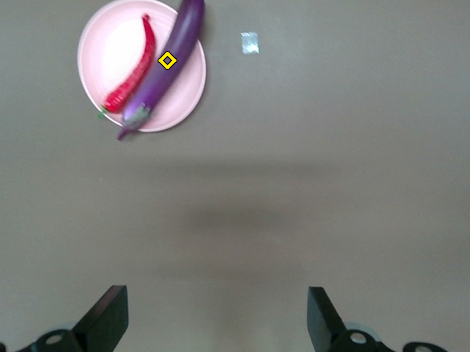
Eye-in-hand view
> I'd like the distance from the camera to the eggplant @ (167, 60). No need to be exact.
438 mm.
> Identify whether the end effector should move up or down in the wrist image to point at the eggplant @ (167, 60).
Up.
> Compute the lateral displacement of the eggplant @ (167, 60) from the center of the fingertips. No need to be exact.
Left: 93 mm.
